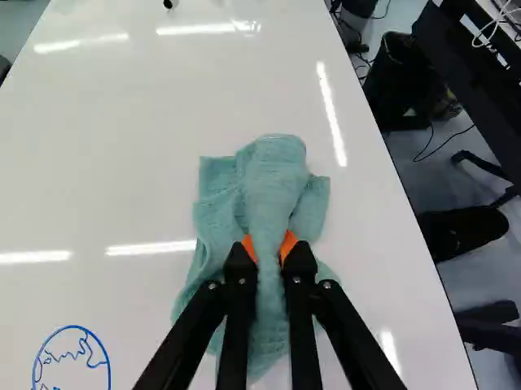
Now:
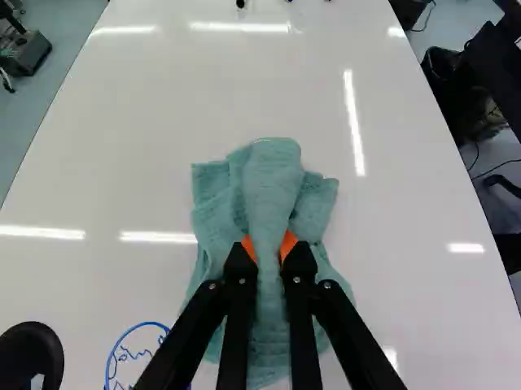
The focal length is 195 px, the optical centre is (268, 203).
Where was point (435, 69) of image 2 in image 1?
[391, 53]
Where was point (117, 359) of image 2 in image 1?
[45, 362]
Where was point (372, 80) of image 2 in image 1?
[297, 68]
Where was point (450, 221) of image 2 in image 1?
[369, 196]
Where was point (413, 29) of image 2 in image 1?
[374, 16]
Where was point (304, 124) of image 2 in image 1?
[229, 117]
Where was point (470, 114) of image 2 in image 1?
[432, 94]
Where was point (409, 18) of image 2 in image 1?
[365, 6]
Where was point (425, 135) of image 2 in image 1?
[347, 116]
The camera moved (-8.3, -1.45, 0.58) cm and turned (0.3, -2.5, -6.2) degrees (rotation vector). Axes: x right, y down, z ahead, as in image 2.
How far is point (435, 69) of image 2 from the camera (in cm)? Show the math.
Match in image 1: (391, 53)
Lens distortion: too large to triangulate
Depth by eye ≈ 92.1 cm
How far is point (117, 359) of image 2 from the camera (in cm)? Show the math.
Match in image 1: (45, 362)
Lens distortion: too large to triangulate
Depth by eye ≈ 17.7 cm
